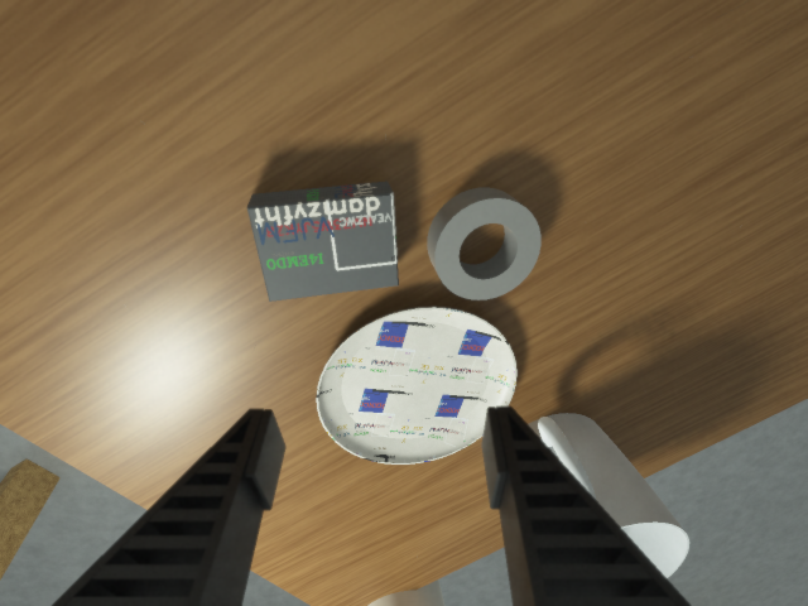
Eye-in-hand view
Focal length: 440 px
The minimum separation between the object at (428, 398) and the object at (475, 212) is 1.2 cm.
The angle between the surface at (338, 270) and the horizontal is 0 degrees.
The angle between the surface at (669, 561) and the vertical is 1 degree.
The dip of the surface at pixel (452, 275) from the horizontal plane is 0 degrees.
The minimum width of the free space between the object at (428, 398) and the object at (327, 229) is 2.1 cm.
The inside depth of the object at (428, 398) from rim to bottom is 0.9 cm.
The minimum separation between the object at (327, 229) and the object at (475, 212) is 2.0 cm.
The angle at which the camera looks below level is 58 degrees.
